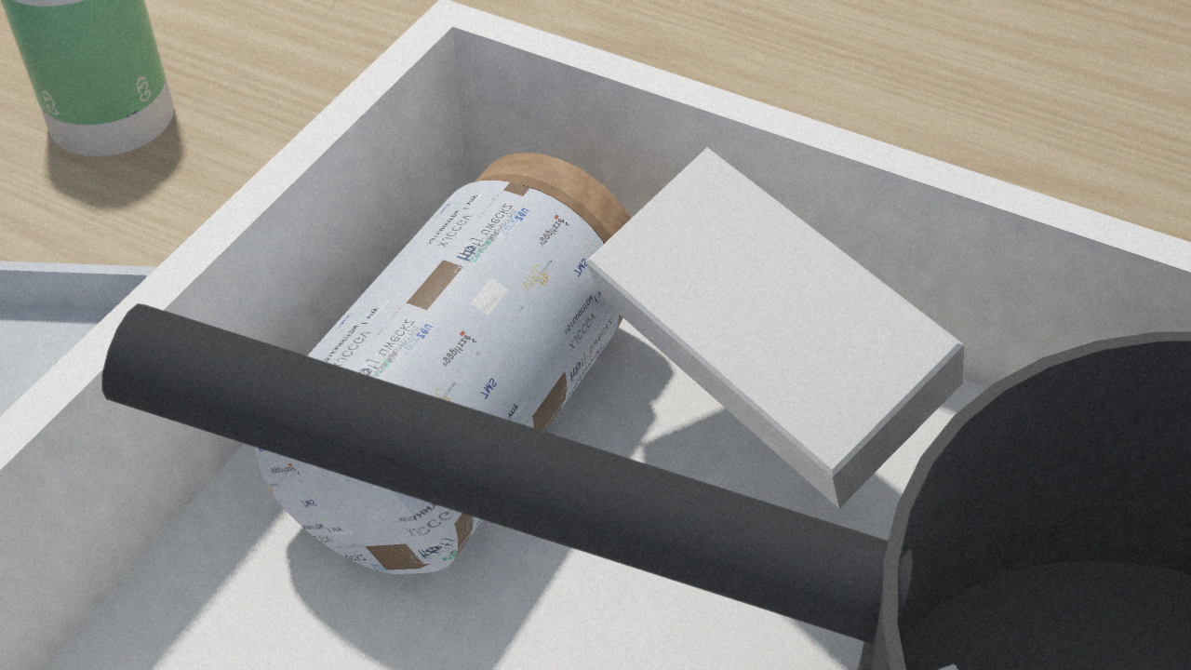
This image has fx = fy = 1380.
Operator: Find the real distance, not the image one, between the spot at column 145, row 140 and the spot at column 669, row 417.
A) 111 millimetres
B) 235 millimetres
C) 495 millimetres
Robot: B
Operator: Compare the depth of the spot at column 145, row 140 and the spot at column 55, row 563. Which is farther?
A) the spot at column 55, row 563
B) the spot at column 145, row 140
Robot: B
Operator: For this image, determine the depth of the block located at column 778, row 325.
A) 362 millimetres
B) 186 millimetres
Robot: A
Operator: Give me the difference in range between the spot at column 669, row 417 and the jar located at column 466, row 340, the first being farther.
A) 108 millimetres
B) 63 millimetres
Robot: B
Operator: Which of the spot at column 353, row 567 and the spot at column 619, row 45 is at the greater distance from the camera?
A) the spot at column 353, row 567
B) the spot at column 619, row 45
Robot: B
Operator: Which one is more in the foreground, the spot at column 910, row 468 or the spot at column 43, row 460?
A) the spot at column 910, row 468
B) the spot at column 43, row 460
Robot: B
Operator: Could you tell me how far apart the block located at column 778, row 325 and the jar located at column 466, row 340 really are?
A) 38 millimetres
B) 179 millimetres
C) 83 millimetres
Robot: C
